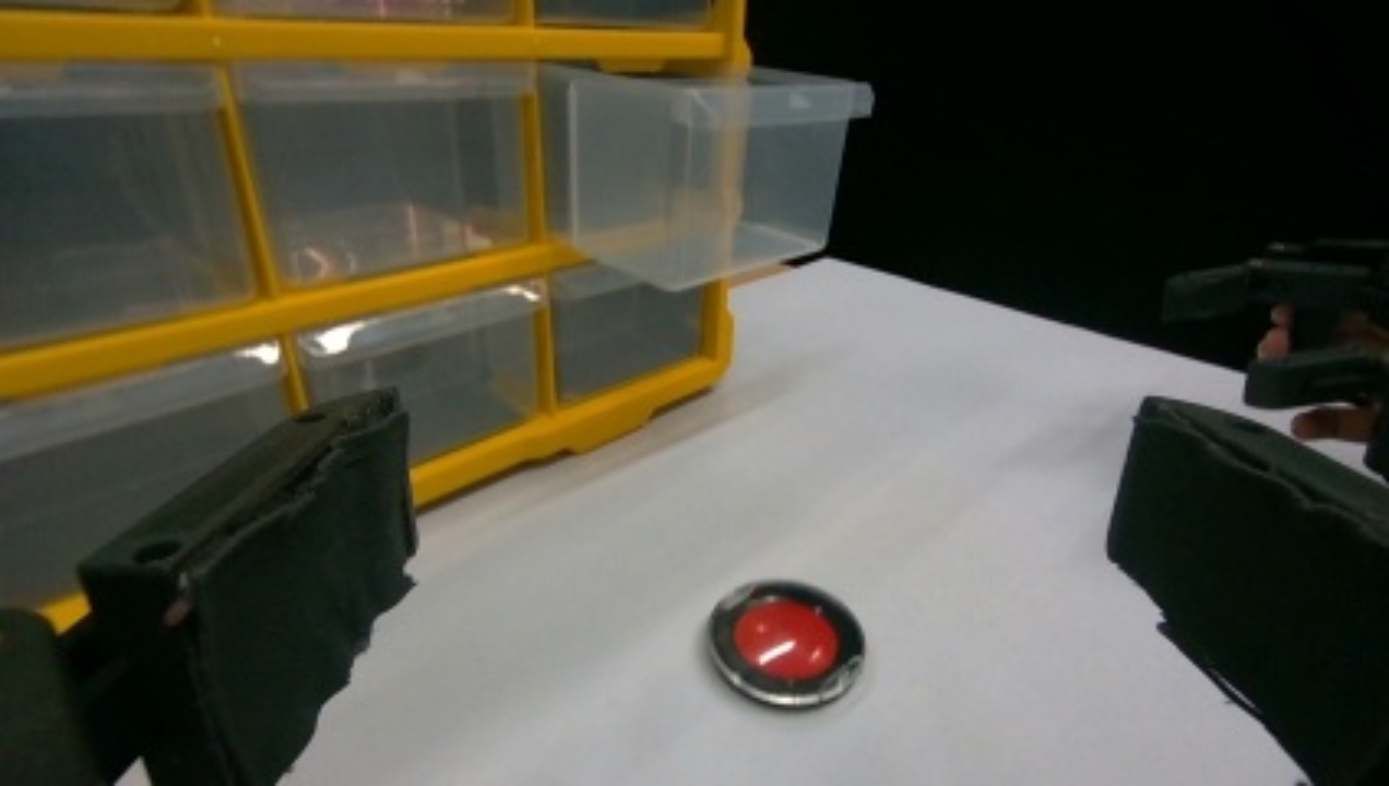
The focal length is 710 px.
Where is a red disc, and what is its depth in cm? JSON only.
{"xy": [784, 633], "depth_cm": 28.0}
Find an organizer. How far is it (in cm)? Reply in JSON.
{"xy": [365, 204], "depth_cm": 28.7}
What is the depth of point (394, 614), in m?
0.29
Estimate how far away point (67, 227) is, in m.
0.23
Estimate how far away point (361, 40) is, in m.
0.26
